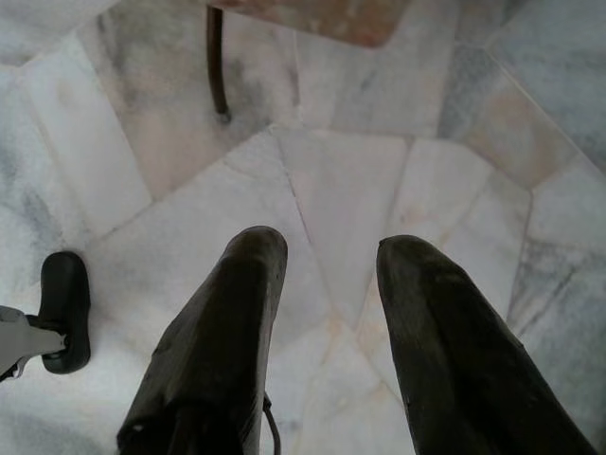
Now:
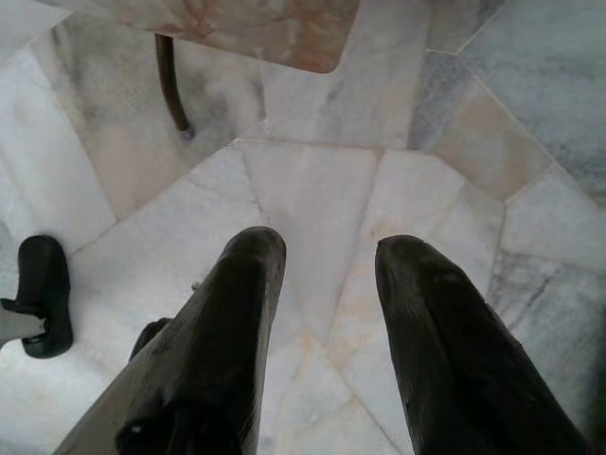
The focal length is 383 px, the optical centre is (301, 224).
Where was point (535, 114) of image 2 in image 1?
[561, 106]
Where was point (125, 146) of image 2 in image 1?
[163, 129]
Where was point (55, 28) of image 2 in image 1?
[101, 16]
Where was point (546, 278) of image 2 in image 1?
[573, 267]
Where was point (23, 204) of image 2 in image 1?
[62, 183]
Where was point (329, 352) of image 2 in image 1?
[359, 336]
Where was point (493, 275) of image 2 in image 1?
[520, 263]
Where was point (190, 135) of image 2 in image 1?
[228, 118]
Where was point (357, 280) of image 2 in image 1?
hidden
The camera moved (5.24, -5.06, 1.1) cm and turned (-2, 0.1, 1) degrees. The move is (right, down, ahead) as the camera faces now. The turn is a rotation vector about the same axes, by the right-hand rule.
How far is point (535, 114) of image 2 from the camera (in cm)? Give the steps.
Same point in image 1: (561, 106)
Lens distortion: small
Corrected for the turn = (561, 106) rotated by (2, -0.1, -1) degrees = (561, 87)
Parallax in y = 87 - 114 = -27 px
Pixels from centre = 87 - 224 = -137 px
Depth = (focal length · move down - pixels from centre · move ahead) / parallax = (383 · (-5.06) - (-137) · 1.1) / (-27) = (-1937.98 - (-150.7)) / (-27) = -1787.28 / (-27) = 66.2 cm
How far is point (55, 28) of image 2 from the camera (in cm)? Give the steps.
Same point in image 1: (101, 16)
Lens distortion: small
Corrected for the turn = (101, 16) rotated by (2, -0.1, -1) degrees = (92, 2)
Parallax in x = 92 - 55 = 37 px
Pixels from centre = 92 - 301 = -209 px
Depth = (focal length · move right - pixels from centre · move ahead) / parallax = (383 · 5.24 - (-209) · 1.1) / 37 = (2006.92 - (-229.9)) / 37 = 2236.82 / 37 = 60.5 cm
